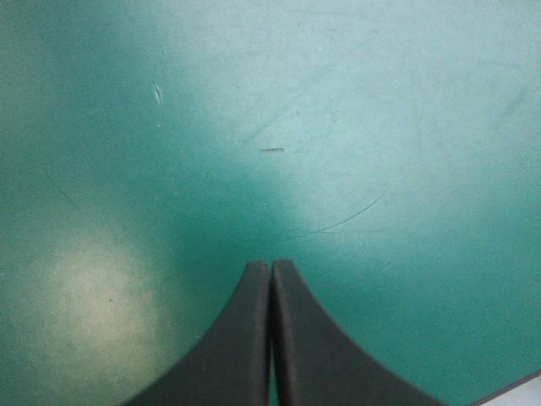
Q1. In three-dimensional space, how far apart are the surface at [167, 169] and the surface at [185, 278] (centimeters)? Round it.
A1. 4 centimeters

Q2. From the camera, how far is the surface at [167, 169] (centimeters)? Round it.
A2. 17 centimeters

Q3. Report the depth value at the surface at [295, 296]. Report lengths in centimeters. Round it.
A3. 9 centimeters

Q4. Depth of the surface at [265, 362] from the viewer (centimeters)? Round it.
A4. 8 centimeters

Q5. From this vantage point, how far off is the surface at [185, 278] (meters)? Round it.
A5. 0.17 meters

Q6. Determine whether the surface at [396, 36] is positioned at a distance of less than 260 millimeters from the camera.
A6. yep

